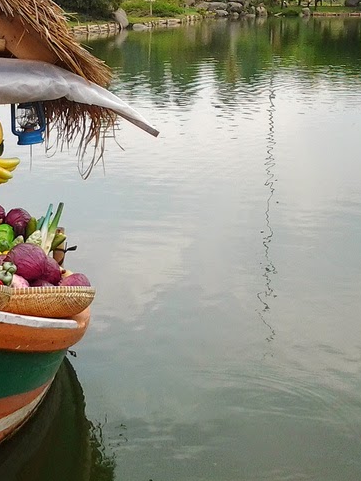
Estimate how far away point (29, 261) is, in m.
4.90
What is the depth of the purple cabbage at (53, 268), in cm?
495.7
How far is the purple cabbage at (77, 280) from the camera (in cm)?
501.6
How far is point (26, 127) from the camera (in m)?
6.11
